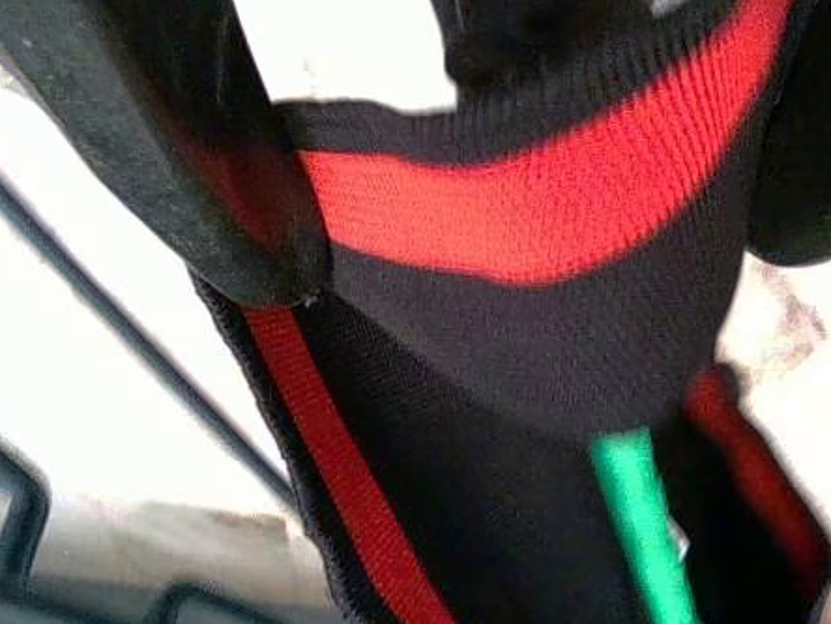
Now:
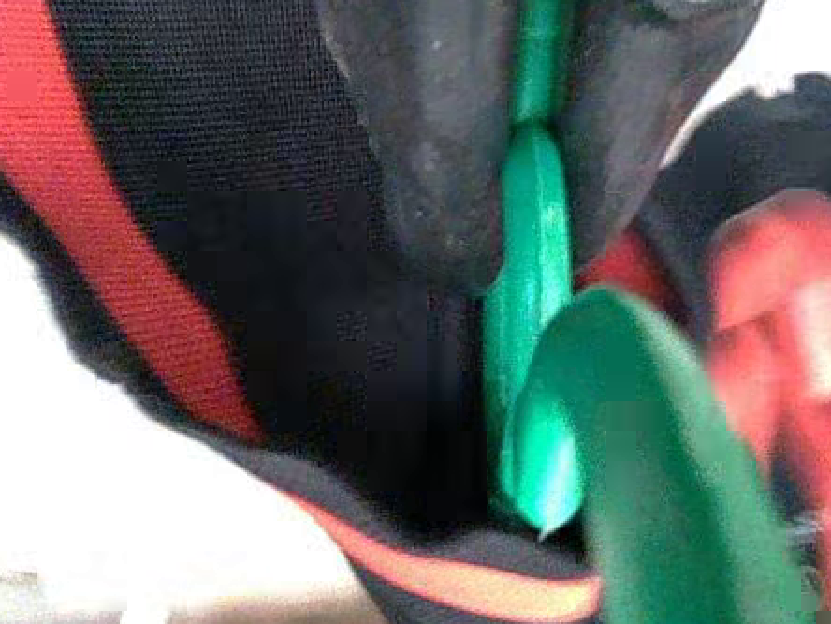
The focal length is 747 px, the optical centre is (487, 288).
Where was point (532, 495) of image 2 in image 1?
out of view
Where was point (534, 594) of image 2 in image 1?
out of view
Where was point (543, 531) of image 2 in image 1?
out of view
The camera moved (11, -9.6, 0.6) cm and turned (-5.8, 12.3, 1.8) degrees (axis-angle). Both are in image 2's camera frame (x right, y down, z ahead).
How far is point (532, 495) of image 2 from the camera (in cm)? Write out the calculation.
In image 1: out of view, so can't triangulate
Depth by eye ≈ 7.6 cm
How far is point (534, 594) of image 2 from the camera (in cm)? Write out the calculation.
In image 1: out of view, so can't triangulate
Depth by eye ≈ 9.1 cm
